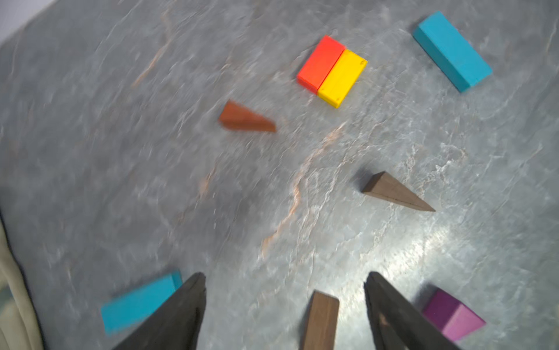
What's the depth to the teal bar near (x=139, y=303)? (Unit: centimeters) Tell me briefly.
Along the camera's viewing axis, the teal bar near (x=139, y=303) is 22 centimeters out.
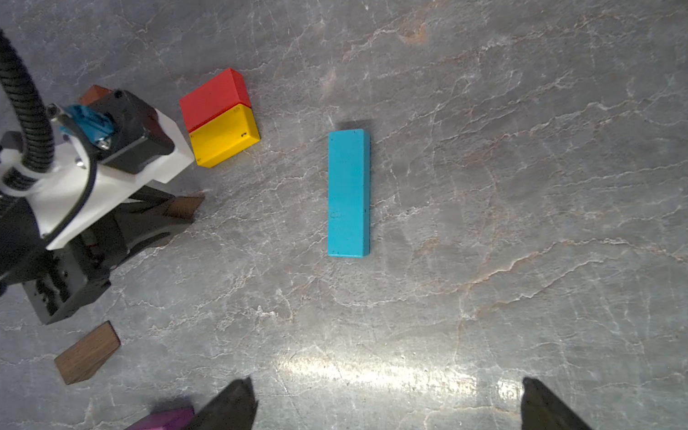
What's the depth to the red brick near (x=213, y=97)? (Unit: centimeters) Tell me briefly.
Along the camera's viewing axis, the red brick near (x=213, y=97) is 28 centimeters out.
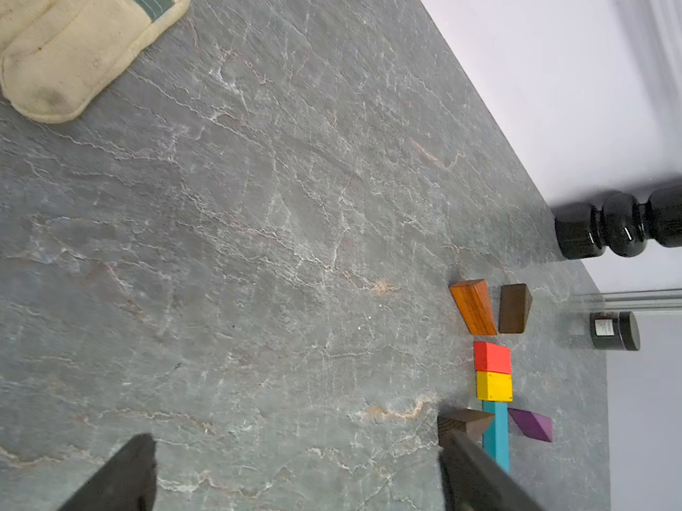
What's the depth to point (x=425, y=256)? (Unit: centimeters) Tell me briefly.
Along the camera's viewing axis, point (x=425, y=256) is 40 centimeters out.
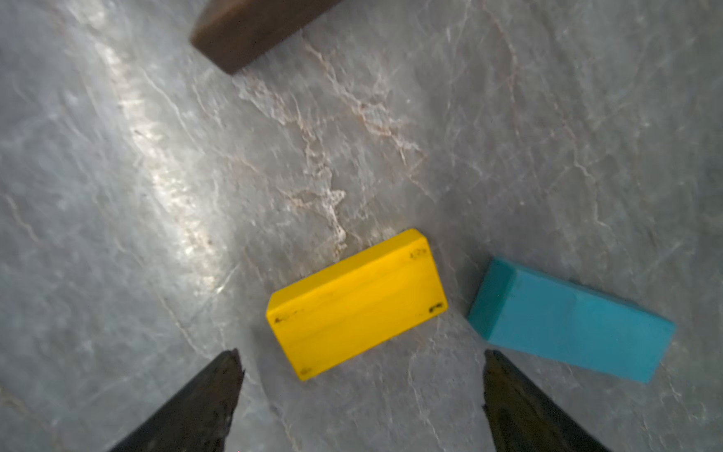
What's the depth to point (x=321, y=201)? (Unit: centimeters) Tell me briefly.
Along the camera's viewing axis, point (x=321, y=201) is 10 centimeters out.
